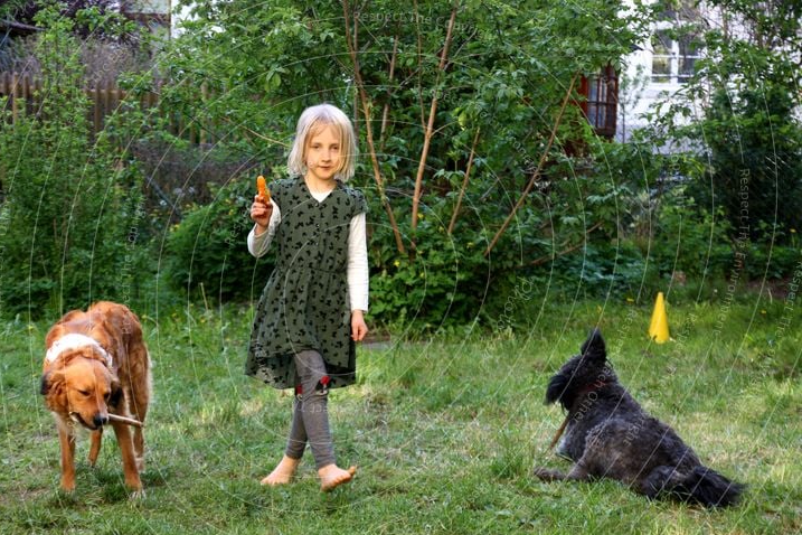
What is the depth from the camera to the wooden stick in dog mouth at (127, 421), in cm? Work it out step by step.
Opposite edges: (107, 417), (143, 423)
Real size parallel to the image plane ≈ 12.4 cm
Apparent size = √((143 - 107)² + (423 - 417)²) = 36 px
Focal length ≈ 1010 px
Distance from the camera = focal length · real size / apparent size = 1010 · 12.4 / 36 = 347.9 cm
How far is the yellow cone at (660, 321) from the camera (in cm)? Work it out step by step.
Opposite edges: (657, 293), (664, 343)
Real size parallel to the image plane ≈ 26.8 cm
Apparent size = √((664 - 657)² + (343 - 293)²) = 50 px
Distance from the camera = focal length · real size / apparent size = 1010 · 26.8 / 50 = 541.4 cm
